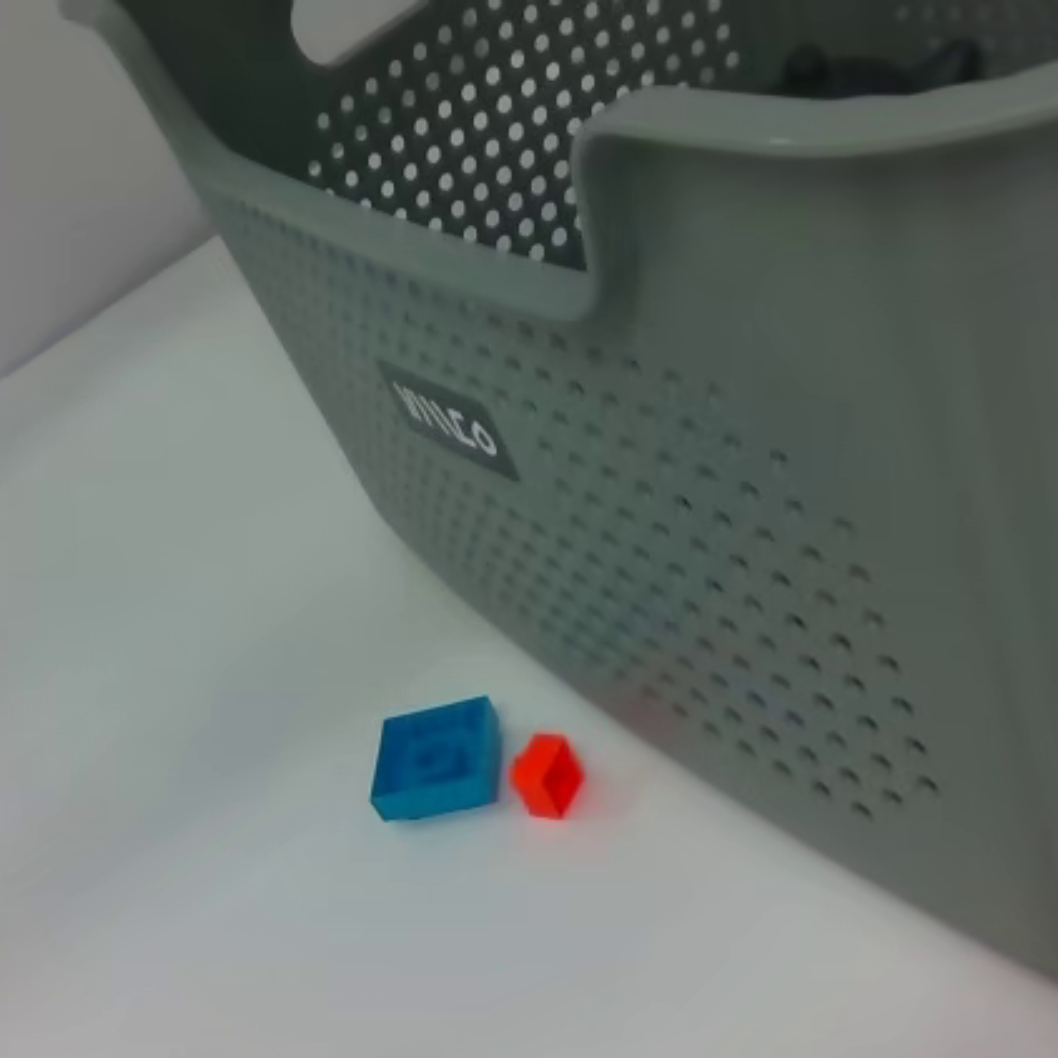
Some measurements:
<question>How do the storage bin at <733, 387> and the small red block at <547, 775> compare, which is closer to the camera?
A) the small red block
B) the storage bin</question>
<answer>B</answer>
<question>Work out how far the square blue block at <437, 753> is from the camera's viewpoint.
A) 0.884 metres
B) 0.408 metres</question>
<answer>B</answer>
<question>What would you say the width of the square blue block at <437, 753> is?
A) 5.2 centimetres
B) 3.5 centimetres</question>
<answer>B</answer>
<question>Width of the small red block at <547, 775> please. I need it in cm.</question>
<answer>1.9 centimetres.</answer>
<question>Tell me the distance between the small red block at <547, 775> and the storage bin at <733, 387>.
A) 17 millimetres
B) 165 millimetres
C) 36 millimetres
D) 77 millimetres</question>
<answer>B</answer>
